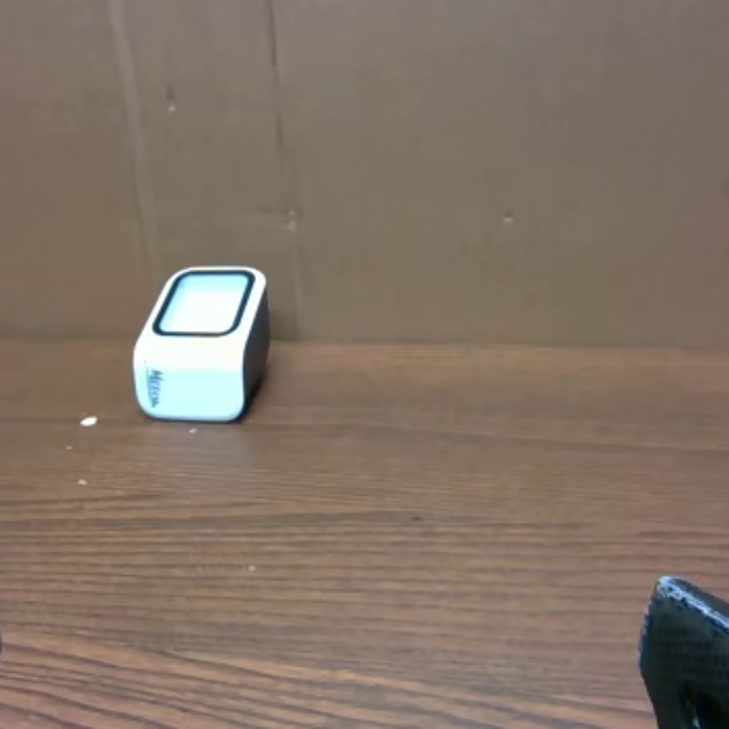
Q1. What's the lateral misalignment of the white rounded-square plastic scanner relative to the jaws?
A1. 89 mm left

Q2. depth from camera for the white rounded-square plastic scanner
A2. approx. 519 mm

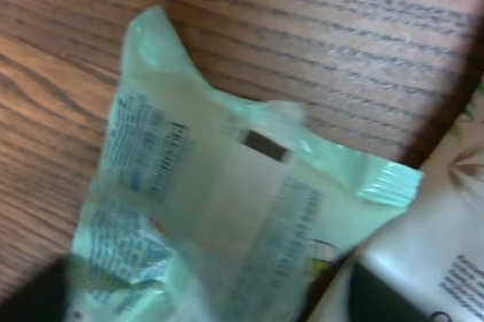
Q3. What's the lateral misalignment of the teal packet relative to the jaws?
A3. 7 mm right

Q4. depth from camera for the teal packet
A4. approx. 88 mm

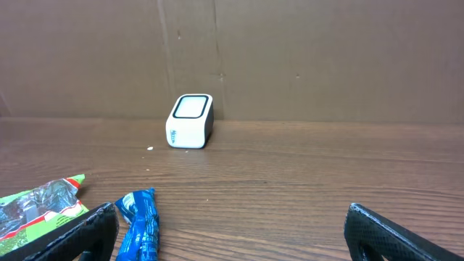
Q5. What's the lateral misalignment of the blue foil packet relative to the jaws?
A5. 123 mm left

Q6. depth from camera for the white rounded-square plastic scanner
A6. approx. 519 mm

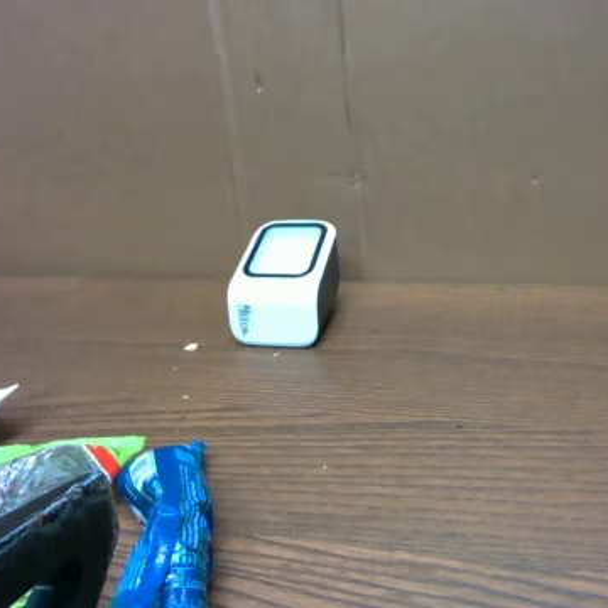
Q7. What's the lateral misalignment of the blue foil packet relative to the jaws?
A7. 97 mm left

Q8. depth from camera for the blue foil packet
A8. approx. 250 mm

